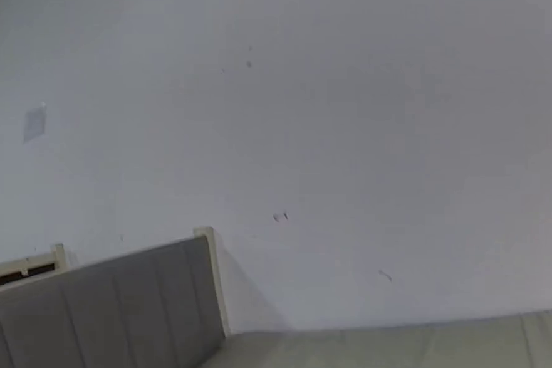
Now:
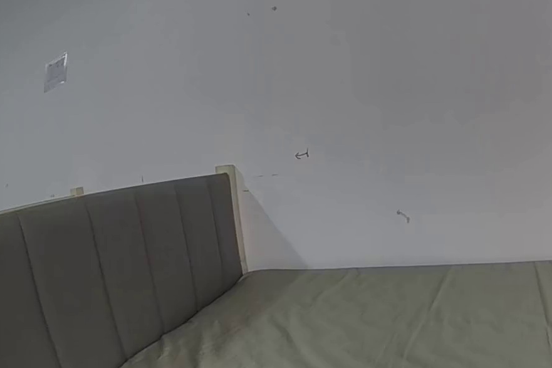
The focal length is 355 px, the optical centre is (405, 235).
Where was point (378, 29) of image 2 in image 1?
[353, 83]
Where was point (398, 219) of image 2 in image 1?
[380, 279]
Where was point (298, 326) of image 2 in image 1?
out of view
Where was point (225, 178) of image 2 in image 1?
[203, 241]
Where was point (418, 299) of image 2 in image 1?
[403, 366]
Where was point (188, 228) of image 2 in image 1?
[166, 297]
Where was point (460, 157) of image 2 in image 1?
[441, 213]
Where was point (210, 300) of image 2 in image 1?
[192, 367]
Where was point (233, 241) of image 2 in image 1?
[214, 304]
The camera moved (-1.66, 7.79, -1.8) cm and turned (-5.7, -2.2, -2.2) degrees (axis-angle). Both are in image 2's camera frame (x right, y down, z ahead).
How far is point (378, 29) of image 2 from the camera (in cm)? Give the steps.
In image 1: (353, 83)
Lens distortion: too large to triangulate
Estimated depth ≈ 103.9 cm
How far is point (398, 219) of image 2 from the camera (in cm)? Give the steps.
In image 1: (380, 279)
Lens distortion: small
With the camera's turn undone = (380, 279) rotated by (5.7, 2.2, 2.2) degrees = (393, 243)
Shift in y = 243 − 219 = 24 px
Pixels from centre = 243 − 235 = 8 px
Depth = (focal length × move down − pixels from centre × move ahead) ÷ shift = (355 × 7.79 − 8 × (-1.8)) ÷ 24 = (2765.45 − (-14.4)) ÷ 24 = 2779.85 ÷ 24 = 115.8 cm
